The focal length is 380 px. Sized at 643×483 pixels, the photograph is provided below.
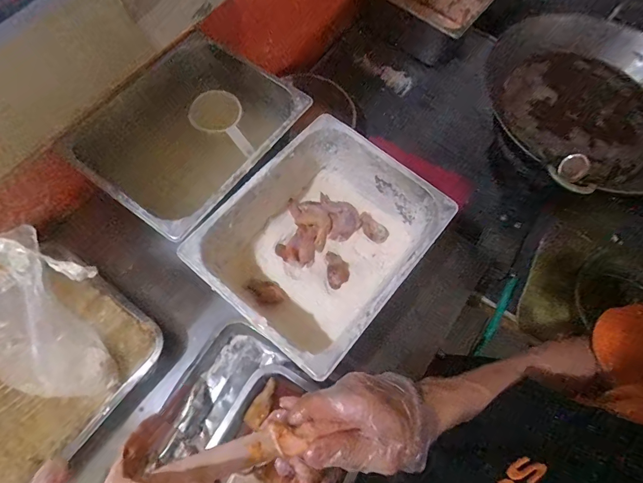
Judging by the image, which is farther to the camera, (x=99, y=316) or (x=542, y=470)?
(x=99, y=316)

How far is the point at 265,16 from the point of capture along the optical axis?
0.840 meters

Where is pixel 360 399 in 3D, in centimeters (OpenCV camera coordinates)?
(3.1, 12.6, 30.3)

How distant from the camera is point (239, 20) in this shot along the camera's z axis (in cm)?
87.4

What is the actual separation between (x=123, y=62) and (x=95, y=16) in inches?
2.79

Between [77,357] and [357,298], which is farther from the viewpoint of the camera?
[357,298]

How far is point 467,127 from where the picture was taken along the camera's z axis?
0.895 metres

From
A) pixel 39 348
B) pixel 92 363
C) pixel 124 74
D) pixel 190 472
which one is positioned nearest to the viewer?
pixel 190 472

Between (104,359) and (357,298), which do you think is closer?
(104,359)

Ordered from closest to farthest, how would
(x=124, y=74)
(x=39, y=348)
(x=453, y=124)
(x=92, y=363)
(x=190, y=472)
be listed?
1. (x=190, y=472)
2. (x=39, y=348)
3. (x=92, y=363)
4. (x=124, y=74)
5. (x=453, y=124)

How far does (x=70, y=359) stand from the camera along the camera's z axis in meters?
0.475

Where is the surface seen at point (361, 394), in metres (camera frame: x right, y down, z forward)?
(0.032, 0.123, 0.305)

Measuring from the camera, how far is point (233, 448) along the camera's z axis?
27.0 centimetres

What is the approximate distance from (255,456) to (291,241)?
16.38 inches

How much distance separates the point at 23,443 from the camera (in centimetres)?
50.6

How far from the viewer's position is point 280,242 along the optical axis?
2.158ft

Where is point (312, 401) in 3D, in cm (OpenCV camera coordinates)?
(-0.7, 12.8, 30.4)

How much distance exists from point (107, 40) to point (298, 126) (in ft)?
1.691

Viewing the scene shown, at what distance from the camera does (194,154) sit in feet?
2.275

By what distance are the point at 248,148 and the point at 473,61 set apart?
0.455 metres

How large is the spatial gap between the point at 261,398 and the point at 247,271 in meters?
0.196

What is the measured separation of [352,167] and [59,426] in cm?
56.8

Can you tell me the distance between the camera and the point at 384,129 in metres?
1.109
